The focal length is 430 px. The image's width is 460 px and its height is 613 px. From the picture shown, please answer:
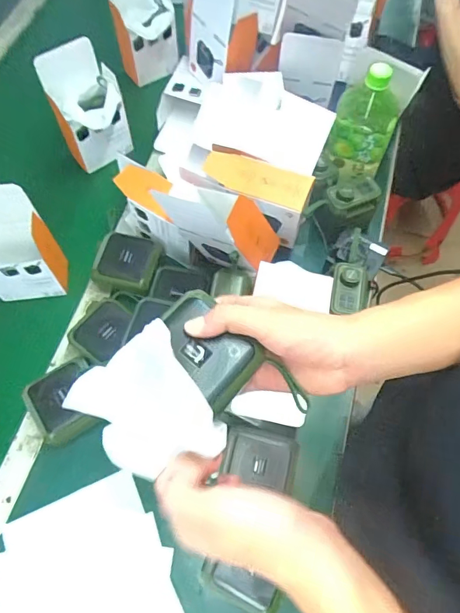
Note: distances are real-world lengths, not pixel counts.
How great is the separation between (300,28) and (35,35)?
61.1 cm

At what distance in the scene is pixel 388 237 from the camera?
4.698 ft

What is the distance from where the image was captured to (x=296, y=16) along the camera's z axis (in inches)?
25.21

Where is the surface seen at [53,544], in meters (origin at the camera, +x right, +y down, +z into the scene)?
(-0.219, 0.296, 0.536)

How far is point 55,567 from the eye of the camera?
52.5cm

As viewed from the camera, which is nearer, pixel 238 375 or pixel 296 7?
pixel 238 375

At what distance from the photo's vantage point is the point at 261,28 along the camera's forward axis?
69.0 cm

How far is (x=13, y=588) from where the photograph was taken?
515 millimetres

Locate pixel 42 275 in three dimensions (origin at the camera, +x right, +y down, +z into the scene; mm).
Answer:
(-268, -45, 619)

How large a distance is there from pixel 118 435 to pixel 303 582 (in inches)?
7.53

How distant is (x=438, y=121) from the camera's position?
3.381 feet

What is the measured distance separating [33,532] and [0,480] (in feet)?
0.270

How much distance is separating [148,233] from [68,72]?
0.282 meters

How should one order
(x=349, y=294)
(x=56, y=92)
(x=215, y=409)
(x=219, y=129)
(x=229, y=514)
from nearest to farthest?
(x=229, y=514) → (x=215, y=409) → (x=349, y=294) → (x=56, y=92) → (x=219, y=129)

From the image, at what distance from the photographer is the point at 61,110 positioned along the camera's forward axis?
0.691 meters

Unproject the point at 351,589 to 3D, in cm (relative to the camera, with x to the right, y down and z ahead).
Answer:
(7.1, 16.4, 25.0)

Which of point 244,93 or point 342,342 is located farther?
point 244,93

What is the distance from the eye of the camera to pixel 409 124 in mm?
1045

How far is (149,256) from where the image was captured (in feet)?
2.104

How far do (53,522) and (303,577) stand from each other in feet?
1.344

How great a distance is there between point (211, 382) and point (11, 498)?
0.398 m

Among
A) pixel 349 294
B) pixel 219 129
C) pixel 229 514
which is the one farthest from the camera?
pixel 219 129

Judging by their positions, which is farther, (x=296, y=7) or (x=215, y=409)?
(x=296, y=7)
